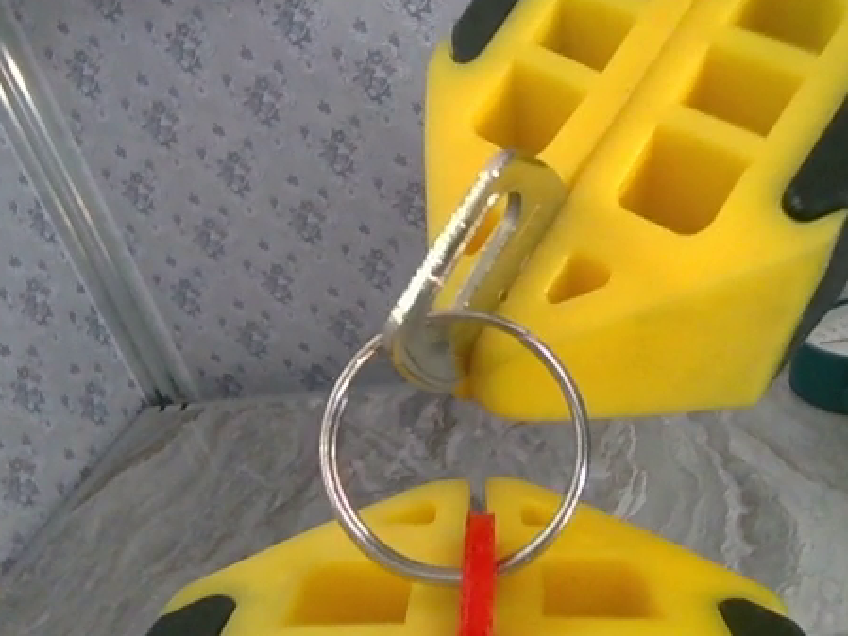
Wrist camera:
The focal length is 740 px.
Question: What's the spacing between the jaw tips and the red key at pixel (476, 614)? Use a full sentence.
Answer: The red key at pixel (476, 614) lies roughly 33 mm from the fingertips.

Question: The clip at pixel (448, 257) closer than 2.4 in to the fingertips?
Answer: yes

